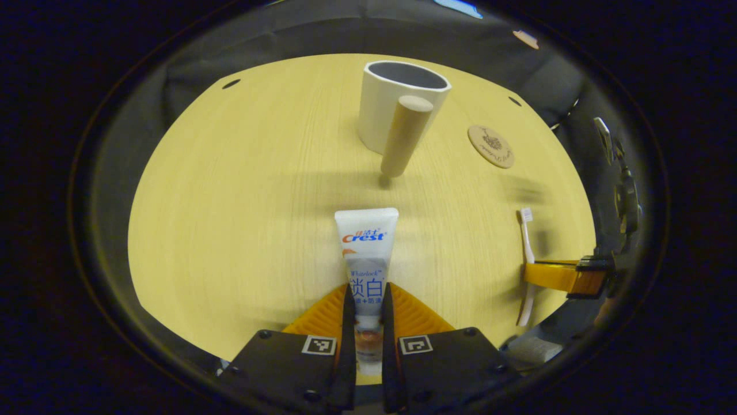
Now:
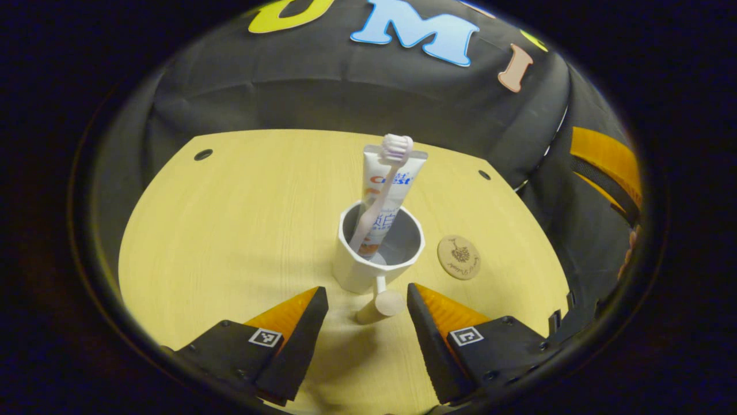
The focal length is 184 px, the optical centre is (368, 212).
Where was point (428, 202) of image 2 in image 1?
[457, 104]
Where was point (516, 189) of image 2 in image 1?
[550, 127]
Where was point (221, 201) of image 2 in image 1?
[252, 106]
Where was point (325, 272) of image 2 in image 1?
[354, 138]
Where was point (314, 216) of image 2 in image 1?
[343, 101]
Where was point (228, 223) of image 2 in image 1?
[258, 116]
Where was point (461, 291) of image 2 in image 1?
[497, 179]
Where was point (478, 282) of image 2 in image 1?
[514, 178]
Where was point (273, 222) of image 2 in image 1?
[303, 108]
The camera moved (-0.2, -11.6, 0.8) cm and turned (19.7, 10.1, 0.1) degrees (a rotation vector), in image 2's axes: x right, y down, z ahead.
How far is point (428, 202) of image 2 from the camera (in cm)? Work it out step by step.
In image 1: (457, 104)
Lens distortion: too large to triangulate
Depth by eye ≈ 37.9 cm
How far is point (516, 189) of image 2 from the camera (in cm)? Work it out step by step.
In image 1: (550, 127)
Lens distortion: too large to triangulate
Depth by eye ≈ 69.4 cm
